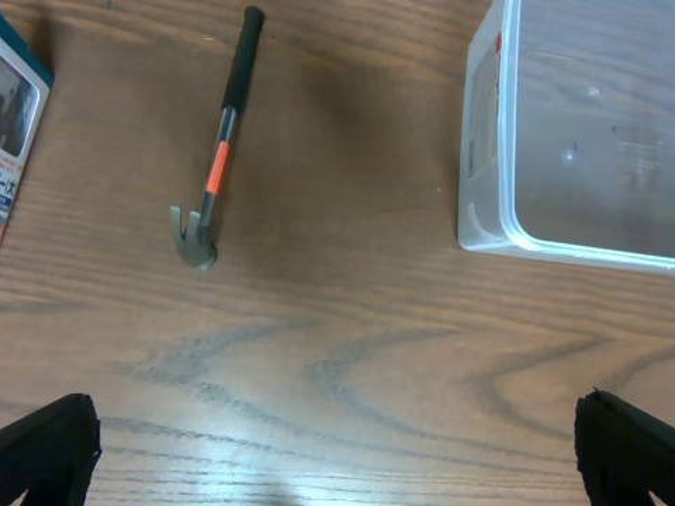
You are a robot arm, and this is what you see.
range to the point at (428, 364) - 312 mm
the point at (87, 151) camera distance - 304 mm
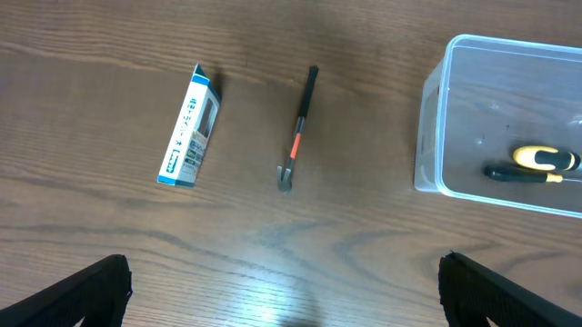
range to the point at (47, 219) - 408 mm
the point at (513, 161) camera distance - 402 mm
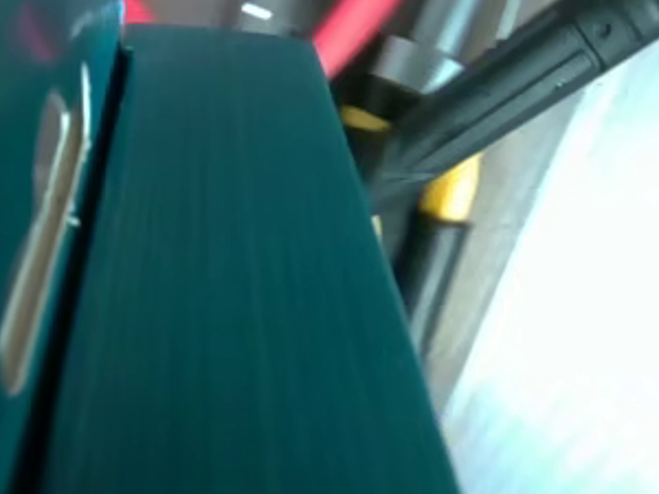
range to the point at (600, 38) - 137 mm
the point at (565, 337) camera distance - 212 mm
